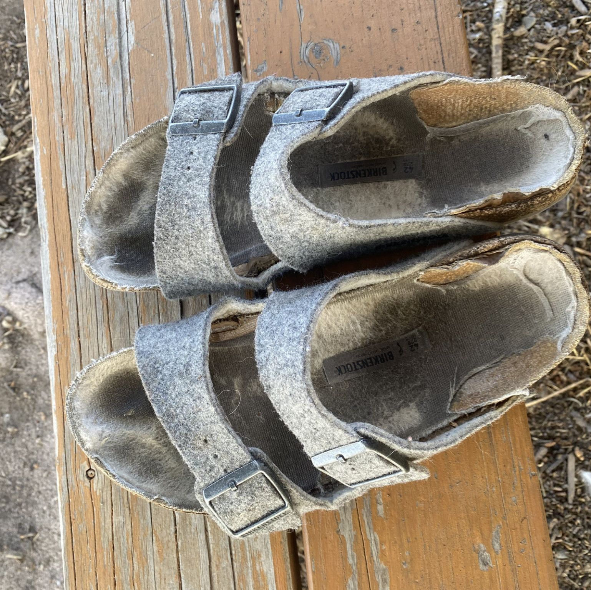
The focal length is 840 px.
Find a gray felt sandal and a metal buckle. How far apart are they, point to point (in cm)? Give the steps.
Gray felt sandal: pixel (328, 382), depth ≈ 46.0 cm
Metal buckle: pixel (358, 450), depth ≈ 40.0 cm
Offset across the image ≈ 2.9 cm
Depth offset = 46.0 − 40.0 = 6.0 cm
Straight-line distance = √(offset across the image² + depth offset²) = √(2.9² + 6.0²) = 6.7 cm
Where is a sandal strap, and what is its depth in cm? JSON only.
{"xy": [210, 427], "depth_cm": 41.8}
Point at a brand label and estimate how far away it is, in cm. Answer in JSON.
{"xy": [375, 356], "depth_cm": 46.4}
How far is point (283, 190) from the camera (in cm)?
40.1
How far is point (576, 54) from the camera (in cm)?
57.6
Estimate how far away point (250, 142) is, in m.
0.47
